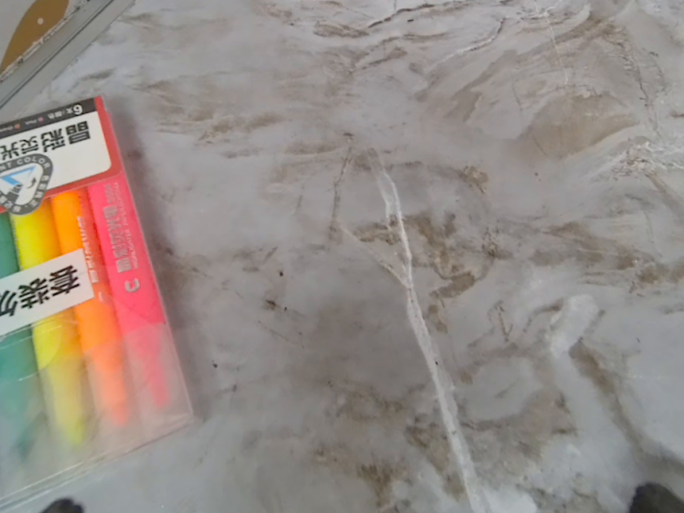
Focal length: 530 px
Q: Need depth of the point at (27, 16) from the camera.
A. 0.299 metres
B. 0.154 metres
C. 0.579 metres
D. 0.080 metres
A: A
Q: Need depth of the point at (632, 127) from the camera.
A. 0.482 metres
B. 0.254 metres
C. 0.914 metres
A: B
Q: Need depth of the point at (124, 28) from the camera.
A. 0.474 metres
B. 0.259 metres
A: B
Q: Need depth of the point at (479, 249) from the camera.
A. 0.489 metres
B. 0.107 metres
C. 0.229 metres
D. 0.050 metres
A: C
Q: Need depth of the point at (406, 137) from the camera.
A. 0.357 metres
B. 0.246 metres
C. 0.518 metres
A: B
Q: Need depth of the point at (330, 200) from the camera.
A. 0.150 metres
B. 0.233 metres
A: B
